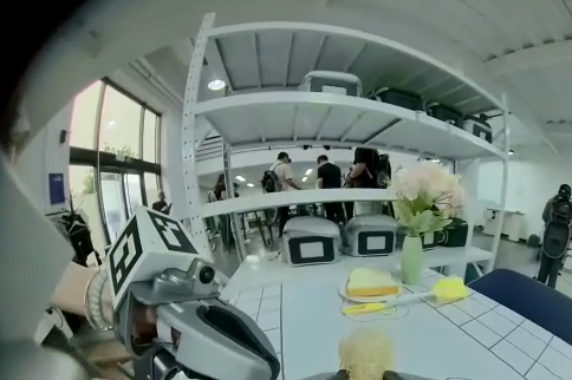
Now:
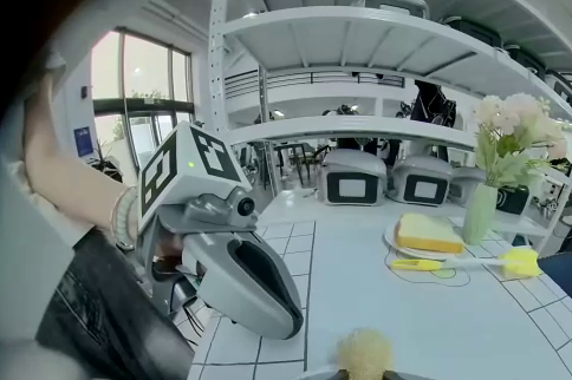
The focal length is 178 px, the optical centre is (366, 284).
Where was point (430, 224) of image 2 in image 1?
[373, 275]
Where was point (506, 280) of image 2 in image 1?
[439, 305]
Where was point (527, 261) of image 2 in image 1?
[454, 287]
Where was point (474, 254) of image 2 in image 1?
[413, 291]
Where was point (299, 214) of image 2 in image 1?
[267, 277]
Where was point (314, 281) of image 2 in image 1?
[286, 332]
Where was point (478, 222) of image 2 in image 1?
[410, 266]
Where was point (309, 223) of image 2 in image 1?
[276, 285]
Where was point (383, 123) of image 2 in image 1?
[330, 194]
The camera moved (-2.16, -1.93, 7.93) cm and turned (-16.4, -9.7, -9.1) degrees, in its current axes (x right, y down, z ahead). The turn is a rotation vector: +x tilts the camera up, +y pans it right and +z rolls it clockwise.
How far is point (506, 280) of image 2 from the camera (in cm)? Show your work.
In image 1: (439, 305)
Lens distortion: too large to triangulate
Depth by eye: about 26.4 cm
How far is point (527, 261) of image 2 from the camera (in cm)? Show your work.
In image 1: (454, 287)
Lens distortion: too large to triangulate
Depth by eye: about 25.4 cm
